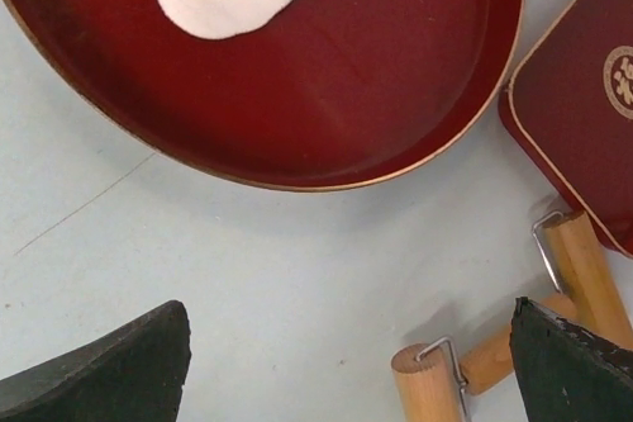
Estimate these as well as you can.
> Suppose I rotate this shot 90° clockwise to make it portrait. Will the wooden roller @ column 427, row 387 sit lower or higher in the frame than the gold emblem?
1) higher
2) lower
1
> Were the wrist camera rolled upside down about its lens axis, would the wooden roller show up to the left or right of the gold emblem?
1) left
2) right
2
